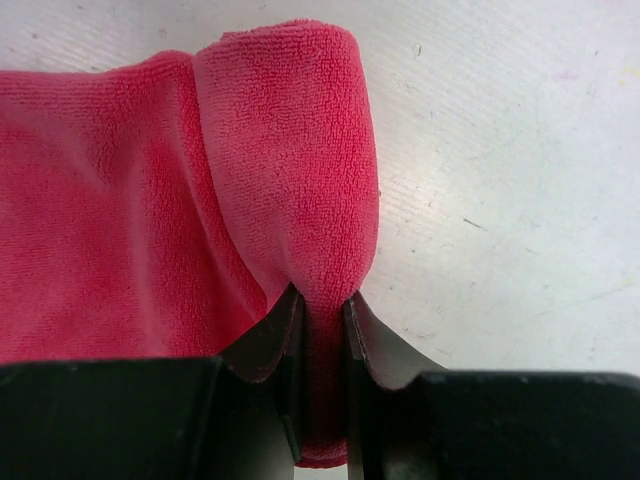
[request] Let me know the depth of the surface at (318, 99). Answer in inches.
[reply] approximately 5.0 inches
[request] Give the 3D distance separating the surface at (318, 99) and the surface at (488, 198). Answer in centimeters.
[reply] approximately 10.2 centimeters
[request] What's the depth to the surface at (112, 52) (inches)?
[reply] approximately 6.2 inches
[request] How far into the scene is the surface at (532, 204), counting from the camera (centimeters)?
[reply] approximately 19.0 centimeters
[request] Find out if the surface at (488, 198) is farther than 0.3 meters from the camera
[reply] no
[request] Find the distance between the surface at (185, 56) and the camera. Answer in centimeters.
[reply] approximately 14.3 centimeters
